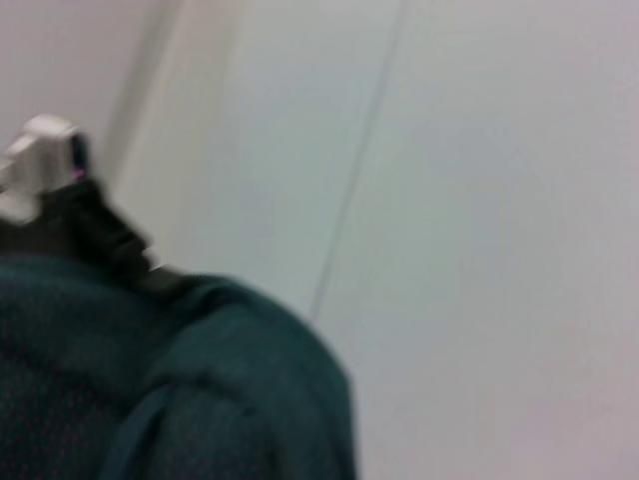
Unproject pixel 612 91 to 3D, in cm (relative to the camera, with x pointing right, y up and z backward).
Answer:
(23.6, 12.4, -50.3)

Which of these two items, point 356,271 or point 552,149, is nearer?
point 552,149

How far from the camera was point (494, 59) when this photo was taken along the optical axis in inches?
23.72

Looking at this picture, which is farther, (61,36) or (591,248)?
(61,36)

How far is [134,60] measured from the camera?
4.537 feet

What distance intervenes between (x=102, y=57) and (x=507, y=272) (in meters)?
1.143

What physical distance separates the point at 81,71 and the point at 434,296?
108.6 cm

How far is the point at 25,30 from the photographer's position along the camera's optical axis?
1301mm

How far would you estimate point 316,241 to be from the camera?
2.387 ft

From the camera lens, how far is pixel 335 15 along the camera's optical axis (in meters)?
0.820

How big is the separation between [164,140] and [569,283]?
0.866 meters

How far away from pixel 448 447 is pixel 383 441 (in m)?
0.074

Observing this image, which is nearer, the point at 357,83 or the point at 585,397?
the point at 585,397

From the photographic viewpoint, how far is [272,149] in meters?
0.847

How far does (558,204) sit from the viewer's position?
0.512 m

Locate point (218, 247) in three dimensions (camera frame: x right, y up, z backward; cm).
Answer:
(-15.8, -0.7, -88.1)

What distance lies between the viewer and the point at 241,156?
0.904m

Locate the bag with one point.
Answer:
(170, 379)
